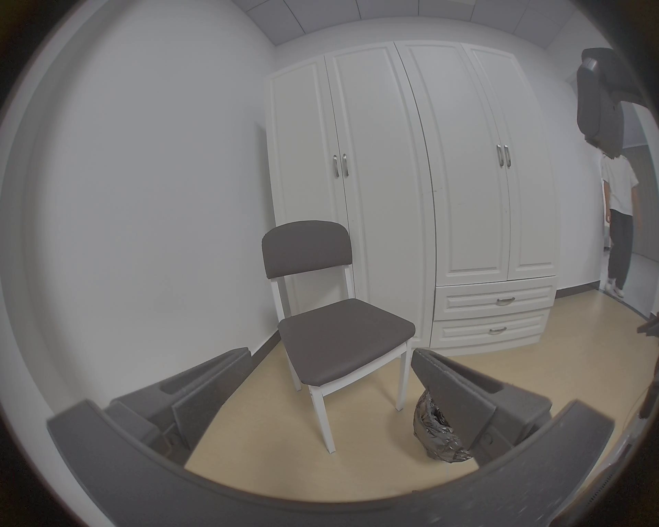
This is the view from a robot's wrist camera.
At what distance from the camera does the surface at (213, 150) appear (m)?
Around 0.730 meters
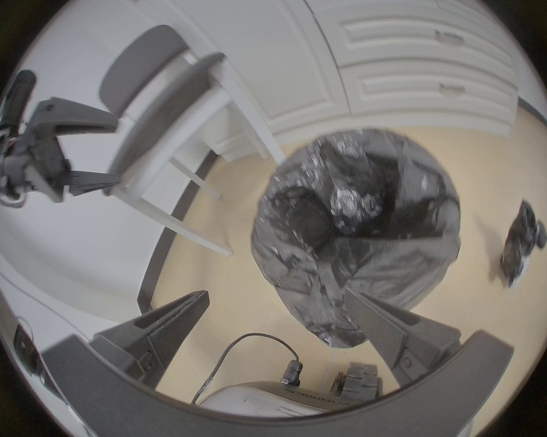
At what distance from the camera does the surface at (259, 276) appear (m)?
Around 0.426 meters
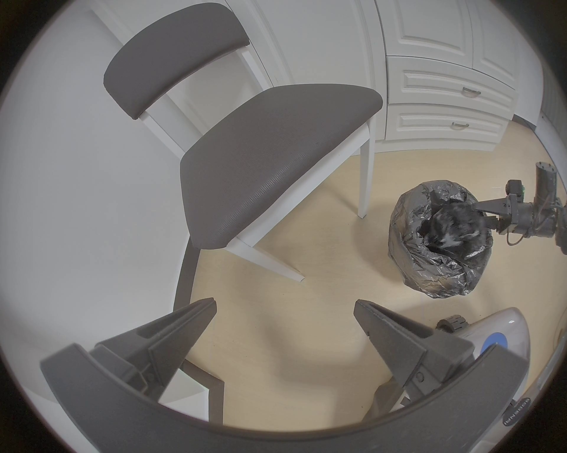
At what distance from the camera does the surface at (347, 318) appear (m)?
Around 0.424 meters
